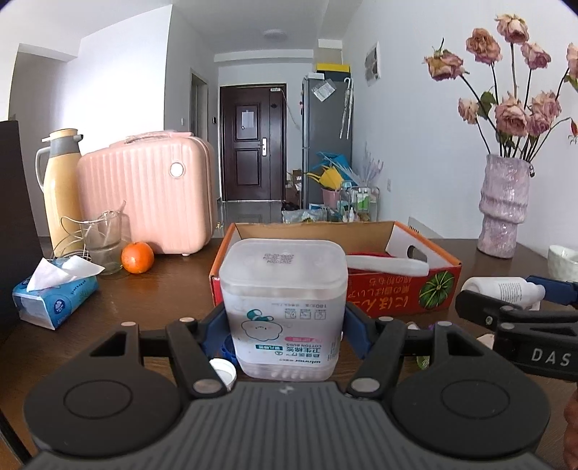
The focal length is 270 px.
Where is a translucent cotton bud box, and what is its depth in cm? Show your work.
Location: (284, 311)
Endpoints: (225, 308), (344, 312)
Size in pixels = sqrt((344 - 225)^2 + (312 - 308)^2) = 119 px
Physical size: about 5.7 cm
Distance = focal length * physical size / size in pixels = 270 * 5.7 / 119 = 12.9 cm
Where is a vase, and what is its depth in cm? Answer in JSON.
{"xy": [504, 205], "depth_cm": 47.0}
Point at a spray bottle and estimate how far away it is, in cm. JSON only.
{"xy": [502, 289], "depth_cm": 13.9}
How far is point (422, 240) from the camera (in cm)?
42.8
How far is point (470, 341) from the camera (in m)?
0.074
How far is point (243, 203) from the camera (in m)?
4.788
